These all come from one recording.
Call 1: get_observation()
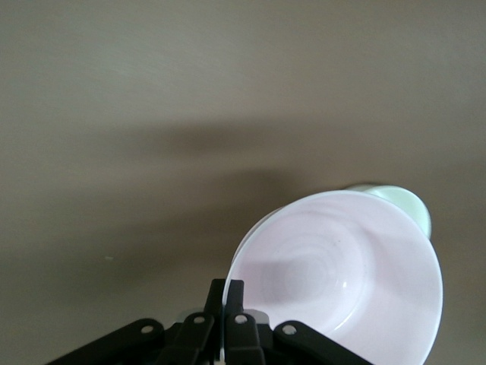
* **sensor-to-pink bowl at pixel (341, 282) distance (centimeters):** 19
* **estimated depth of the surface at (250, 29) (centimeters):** 27
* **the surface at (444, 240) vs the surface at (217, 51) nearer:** surface at (217, 51)
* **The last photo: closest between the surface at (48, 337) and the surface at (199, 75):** surface at (199, 75)
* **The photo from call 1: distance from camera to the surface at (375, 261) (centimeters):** 18
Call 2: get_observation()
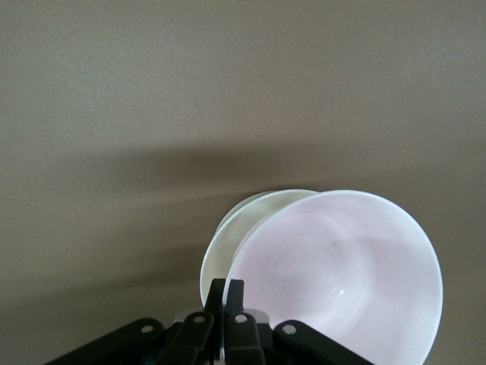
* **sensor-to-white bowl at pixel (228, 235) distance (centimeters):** 22
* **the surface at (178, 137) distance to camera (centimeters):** 21
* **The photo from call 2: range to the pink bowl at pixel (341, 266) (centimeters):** 20
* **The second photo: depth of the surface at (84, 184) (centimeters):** 20
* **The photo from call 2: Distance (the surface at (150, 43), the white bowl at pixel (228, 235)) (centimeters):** 14
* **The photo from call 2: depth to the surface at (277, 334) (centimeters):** 11
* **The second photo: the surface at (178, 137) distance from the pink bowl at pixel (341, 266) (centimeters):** 14
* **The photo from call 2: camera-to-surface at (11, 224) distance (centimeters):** 20
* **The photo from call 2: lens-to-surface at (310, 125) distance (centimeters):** 23
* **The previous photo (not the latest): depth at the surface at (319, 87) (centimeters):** 30
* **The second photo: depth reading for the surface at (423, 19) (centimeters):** 23
